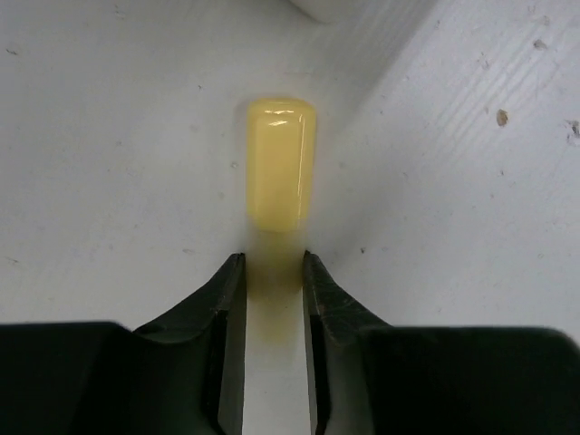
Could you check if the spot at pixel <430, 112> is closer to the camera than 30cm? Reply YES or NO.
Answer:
YES
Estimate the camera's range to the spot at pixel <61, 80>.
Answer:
12.4cm
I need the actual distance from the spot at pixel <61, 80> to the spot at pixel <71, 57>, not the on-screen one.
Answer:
0.9cm
